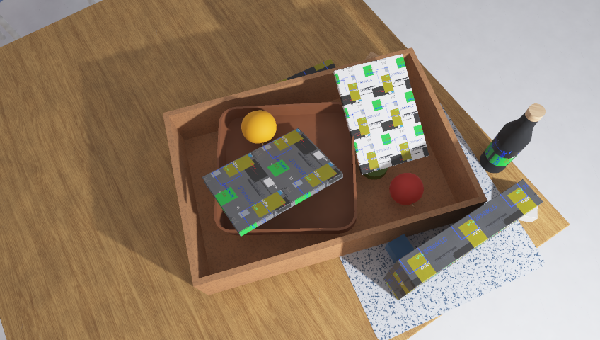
Question: Estimate the camera's range to the spot at pixel (136, 231).
Answer: Around 0.993m

Question: Under 0.4m from the camera, the book located at (271, 180)? Yes or no?
Answer: No

Question: Need the farther of the bottle located at (511, 140) and the box located at (460, 239) from the camera.
Answer: The bottle

Question: From where this photo was taken, how far away is the spot at pixel (227, 161)?
Answer: Around 0.982m

